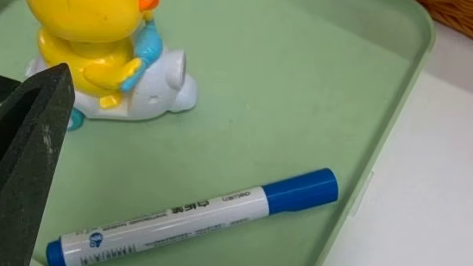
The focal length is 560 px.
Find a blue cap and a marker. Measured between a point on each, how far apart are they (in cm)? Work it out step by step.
Blue cap: at (305, 191), depth ≈ 28.2 cm
Marker: at (87, 247), depth ≈ 25.8 cm
Gap in the image plane ≈ 10.6 cm
Depth gap = 28.2 − 25.8 = 2.4 cm
Total distance = √(gap in the image plane² + depth gap²) = √(10.6² + 2.4²) = 10.9 cm
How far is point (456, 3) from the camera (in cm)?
35.2
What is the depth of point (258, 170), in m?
0.304
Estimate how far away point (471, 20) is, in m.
0.358
